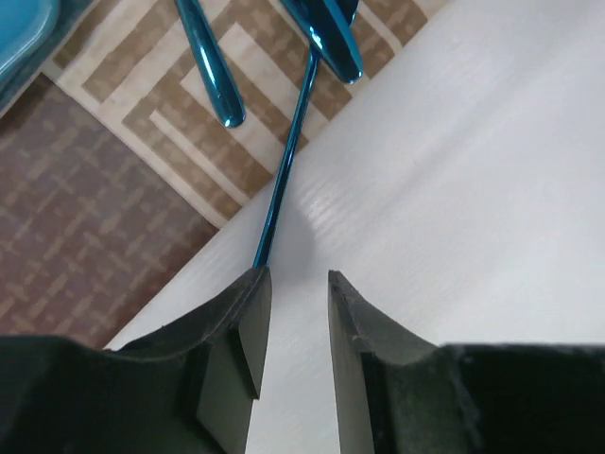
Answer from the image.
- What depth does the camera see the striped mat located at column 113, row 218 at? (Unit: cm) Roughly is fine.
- The depth is 15 centimeters.
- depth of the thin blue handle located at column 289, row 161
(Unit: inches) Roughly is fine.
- Estimated at 6 inches.
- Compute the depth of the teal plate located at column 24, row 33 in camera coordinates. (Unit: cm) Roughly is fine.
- Its depth is about 11 centimeters.
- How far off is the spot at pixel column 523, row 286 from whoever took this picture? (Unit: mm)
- Around 201 millimeters.
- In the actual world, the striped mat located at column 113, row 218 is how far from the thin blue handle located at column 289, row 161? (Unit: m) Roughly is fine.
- Estimated: 0.08 meters.
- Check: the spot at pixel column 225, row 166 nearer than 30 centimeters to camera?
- yes
